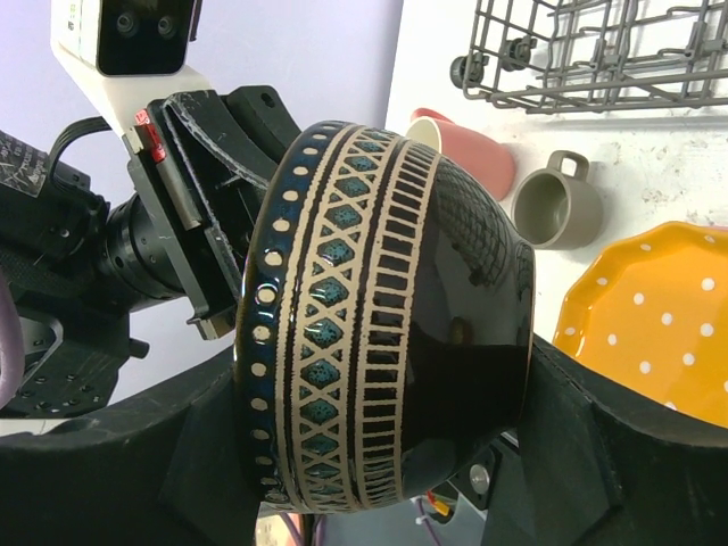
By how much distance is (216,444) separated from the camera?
3.61 inches

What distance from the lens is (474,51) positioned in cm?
43.4

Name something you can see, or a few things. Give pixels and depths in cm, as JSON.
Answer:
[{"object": "bowl", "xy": [382, 307], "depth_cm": 9.4}, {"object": "rack", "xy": [667, 57], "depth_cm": 35.4}]

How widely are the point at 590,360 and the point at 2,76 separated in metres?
0.675

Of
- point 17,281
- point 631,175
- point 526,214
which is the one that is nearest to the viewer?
point 17,281

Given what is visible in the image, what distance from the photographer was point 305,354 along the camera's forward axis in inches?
3.66

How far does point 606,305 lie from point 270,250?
318 mm

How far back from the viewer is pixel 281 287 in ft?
0.308

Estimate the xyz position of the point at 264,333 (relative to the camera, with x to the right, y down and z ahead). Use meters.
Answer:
(-0.018, 0.011, 0.094)

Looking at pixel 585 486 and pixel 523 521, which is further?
pixel 523 521

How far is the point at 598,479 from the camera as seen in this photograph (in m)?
0.075

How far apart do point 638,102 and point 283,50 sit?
0.492 m

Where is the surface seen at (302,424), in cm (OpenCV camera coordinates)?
(-1.2, 2.9, 9.6)

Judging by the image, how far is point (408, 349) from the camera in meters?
0.095

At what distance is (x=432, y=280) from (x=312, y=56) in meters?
0.694

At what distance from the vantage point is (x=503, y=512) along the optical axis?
0.485 metres

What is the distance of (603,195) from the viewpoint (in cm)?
40.2

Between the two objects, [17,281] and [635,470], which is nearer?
[635,470]
